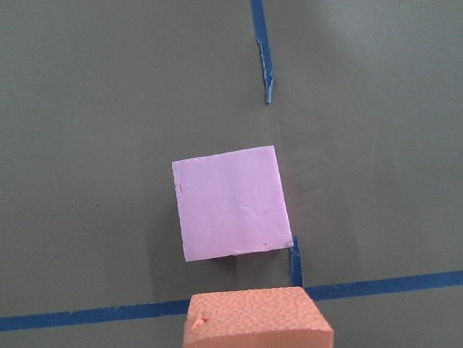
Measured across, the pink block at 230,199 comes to 62 mm.
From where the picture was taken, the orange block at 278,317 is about 133 mm away.
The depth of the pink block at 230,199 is 197 mm.
